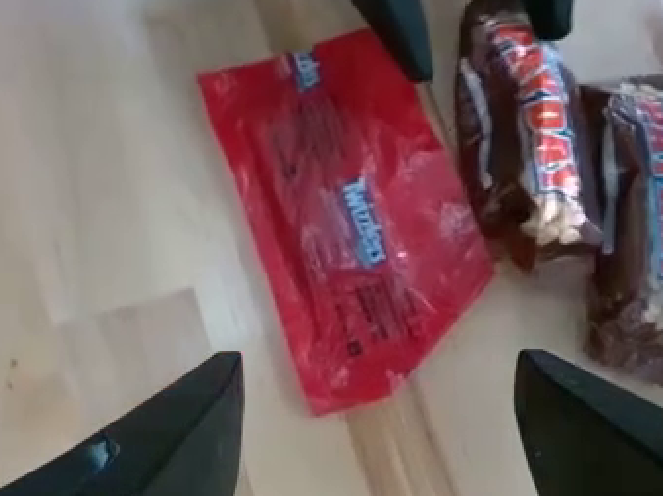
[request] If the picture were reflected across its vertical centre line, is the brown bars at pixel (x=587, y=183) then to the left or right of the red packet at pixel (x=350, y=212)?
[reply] left
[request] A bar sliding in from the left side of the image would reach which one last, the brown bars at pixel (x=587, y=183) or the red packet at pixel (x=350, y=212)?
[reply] the brown bars
